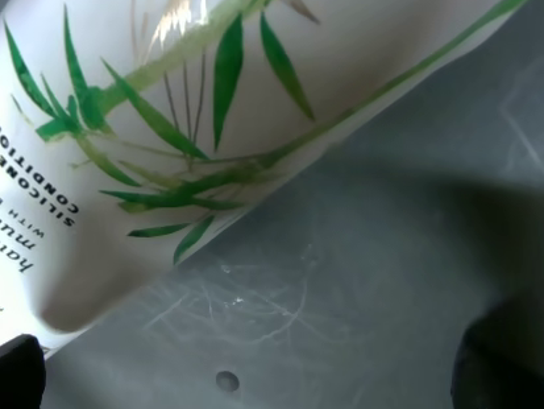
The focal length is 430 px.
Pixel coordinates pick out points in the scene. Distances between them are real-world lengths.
A straight line from the point at column 535, row 86 to the point at column 32, row 318 would be 0.111 m long.
The estimated depth of the point at column 33, row 132 from the camera is 0.079 m.
The point at column 474, row 404 sits 0.088 m from the camera.
Seen from the camera, of the point at column 361, row 355 and the point at column 519, row 368 the further one is the point at column 361, row 355.
